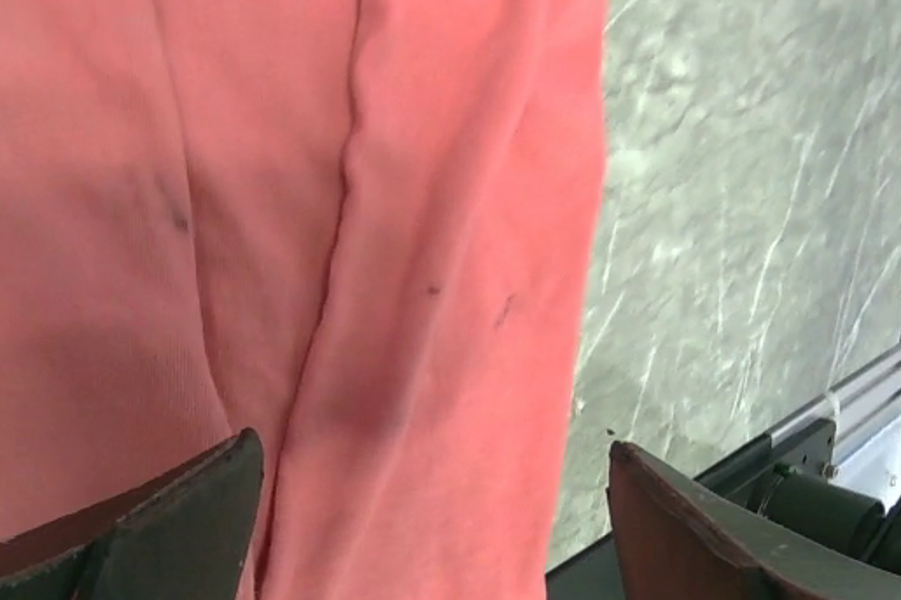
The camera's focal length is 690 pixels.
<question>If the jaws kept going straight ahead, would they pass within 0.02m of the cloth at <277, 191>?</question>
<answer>nope</answer>
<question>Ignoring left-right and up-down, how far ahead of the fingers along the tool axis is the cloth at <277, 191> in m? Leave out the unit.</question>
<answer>0.07</answer>
